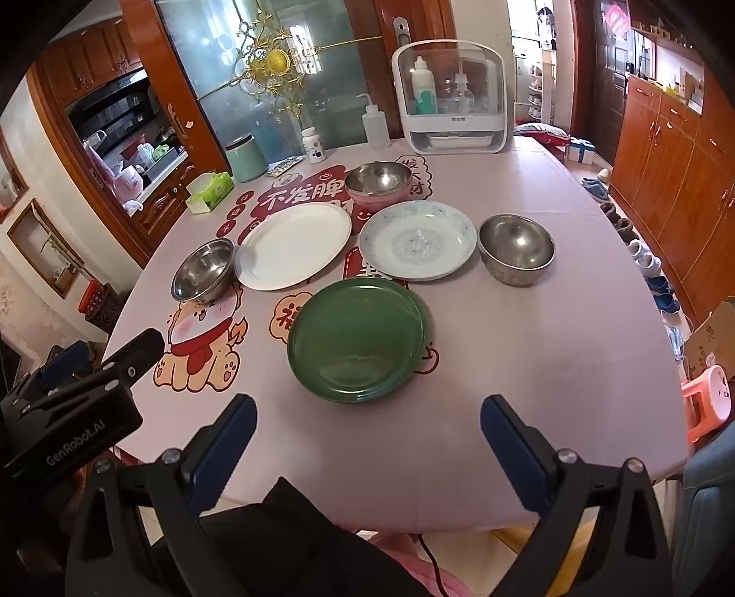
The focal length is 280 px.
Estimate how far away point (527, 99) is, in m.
2.018
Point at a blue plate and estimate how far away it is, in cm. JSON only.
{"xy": [418, 241], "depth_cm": 42.9}
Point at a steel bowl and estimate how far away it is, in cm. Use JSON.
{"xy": [204, 271], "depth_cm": 49.7}
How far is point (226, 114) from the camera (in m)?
0.644
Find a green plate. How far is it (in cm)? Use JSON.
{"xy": [359, 340], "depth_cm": 35.1}
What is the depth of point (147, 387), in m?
0.383
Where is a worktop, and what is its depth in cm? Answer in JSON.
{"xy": [528, 367], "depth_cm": 28.9}
